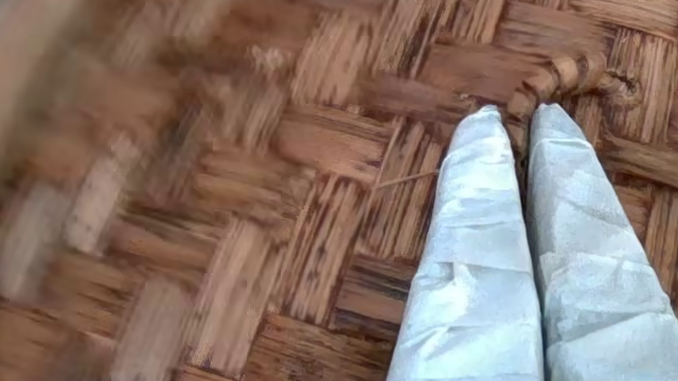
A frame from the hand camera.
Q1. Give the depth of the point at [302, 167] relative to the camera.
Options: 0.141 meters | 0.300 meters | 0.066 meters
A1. 0.141 meters

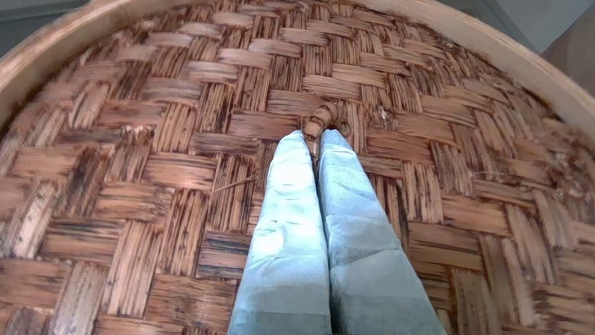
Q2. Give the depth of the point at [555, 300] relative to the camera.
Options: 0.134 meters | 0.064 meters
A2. 0.134 meters

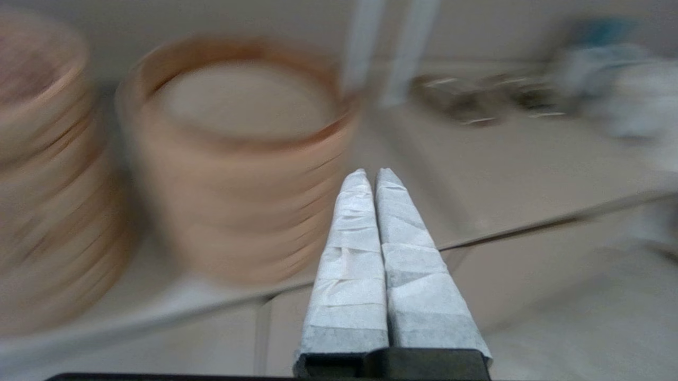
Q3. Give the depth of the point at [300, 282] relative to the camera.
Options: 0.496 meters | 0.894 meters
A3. 0.496 meters

